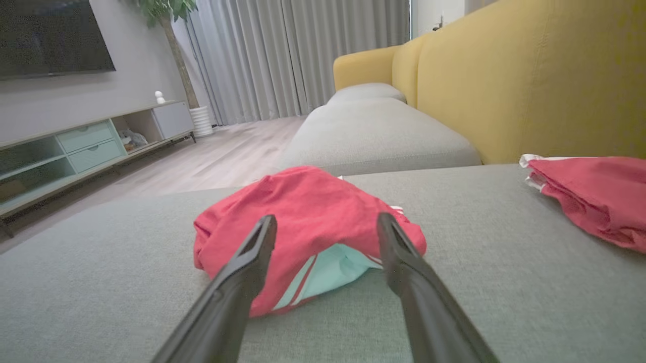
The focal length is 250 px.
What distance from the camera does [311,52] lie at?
3383 millimetres

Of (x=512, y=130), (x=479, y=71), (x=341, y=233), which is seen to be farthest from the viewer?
(x=479, y=71)

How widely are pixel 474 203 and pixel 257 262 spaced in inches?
12.04

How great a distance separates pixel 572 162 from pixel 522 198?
7.1cm

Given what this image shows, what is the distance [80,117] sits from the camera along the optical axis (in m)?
2.071

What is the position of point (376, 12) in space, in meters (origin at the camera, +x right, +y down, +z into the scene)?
(0.667, -2.395, 3.080)

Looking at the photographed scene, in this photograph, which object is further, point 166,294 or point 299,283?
point 166,294

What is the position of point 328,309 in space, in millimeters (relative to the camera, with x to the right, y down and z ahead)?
(4, 88, 203)

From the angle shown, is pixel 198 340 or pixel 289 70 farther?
pixel 289 70

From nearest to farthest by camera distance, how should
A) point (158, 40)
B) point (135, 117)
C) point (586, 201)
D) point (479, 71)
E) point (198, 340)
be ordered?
point (198, 340) < point (586, 201) < point (479, 71) < point (135, 117) < point (158, 40)

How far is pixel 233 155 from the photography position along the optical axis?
2209 mm

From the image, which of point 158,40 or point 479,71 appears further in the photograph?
point 158,40

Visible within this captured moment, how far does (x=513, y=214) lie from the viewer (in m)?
0.277

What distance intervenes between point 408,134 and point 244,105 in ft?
12.091

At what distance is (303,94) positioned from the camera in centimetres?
365.0

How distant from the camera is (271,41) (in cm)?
338.3

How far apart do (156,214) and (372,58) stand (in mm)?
2736

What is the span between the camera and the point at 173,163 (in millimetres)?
2289

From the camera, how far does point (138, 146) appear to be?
239.4 centimetres

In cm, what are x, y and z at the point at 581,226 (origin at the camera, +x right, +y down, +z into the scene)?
(25.9, 2.5, 23.9)

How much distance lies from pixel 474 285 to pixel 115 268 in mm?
389

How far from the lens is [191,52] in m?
3.534

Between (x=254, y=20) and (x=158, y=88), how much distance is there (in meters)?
1.555
